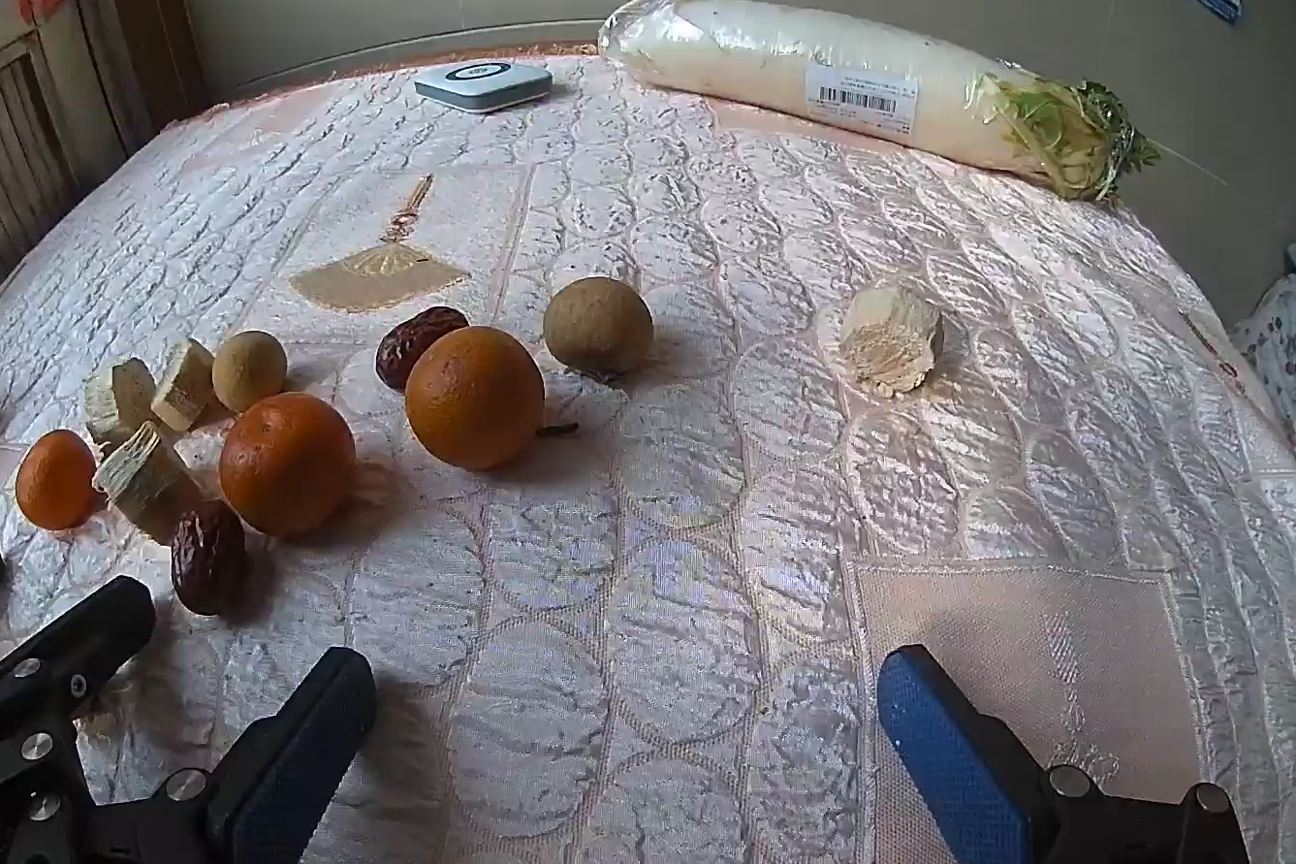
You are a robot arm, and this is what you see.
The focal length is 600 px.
Query: What's the minimum gripper opening that fits around the tan fruit located at (x=598, y=325)? (in mm) Leave out the unit.
Result: 29
Query: What's the minimum gripper opening that fits around the orange located at (x=474, y=398)? (in mm) Leave out the unit.
Result: 32
Query: Give the depth of the tan fruit located at (x=598, y=325) relative to the camera. (in mm) Leave out the unit.
Result: 144
Query: Give the depth of the orange located at (x=474, y=398) relative to the camera. (in mm) Leave out the unit.
Result: 123
Query: In terms of depth, which comes first from the camera: the wrapped white radish located at (x=865, y=80) or the lone chunk located at (x=891, y=351)?
Result: lone chunk
